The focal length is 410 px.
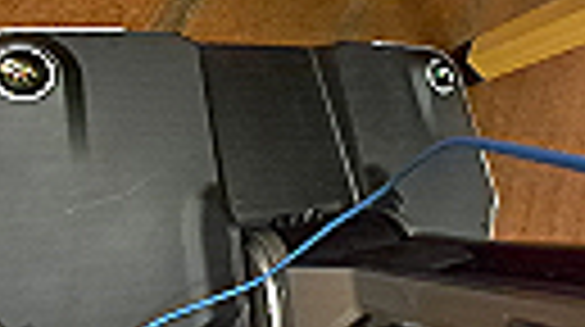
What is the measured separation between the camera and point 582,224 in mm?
1154

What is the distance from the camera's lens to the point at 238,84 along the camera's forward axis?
0.526 m

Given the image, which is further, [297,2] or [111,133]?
[297,2]

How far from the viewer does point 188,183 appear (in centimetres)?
43.0

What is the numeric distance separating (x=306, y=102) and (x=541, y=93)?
931 mm

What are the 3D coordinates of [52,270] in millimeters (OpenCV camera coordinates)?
(-212, 94, 376)

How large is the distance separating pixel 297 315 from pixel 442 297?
14.9 cm

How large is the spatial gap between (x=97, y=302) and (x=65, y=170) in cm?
12.5

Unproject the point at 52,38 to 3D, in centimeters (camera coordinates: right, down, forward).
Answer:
(-24.0, -12.5, 41.7)

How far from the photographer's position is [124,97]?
431 mm

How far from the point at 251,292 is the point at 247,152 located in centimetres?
17.9

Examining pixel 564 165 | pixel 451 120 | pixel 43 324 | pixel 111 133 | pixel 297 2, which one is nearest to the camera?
pixel 564 165

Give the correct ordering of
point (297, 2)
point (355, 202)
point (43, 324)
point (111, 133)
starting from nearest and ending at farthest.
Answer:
point (43, 324) < point (111, 133) < point (355, 202) < point (297, 2)

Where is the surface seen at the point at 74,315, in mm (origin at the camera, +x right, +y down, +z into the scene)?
(-191, 133, 373)

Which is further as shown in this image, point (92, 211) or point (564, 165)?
point (92, 211)

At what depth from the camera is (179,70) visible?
45.8cm

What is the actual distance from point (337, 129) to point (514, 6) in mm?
923

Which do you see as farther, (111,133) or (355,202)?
(355,202)

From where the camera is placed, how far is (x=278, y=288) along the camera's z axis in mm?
350

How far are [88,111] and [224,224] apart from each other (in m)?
0.176

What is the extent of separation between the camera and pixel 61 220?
387 mm

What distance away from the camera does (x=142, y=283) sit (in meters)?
0.395

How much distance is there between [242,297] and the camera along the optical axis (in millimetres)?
385
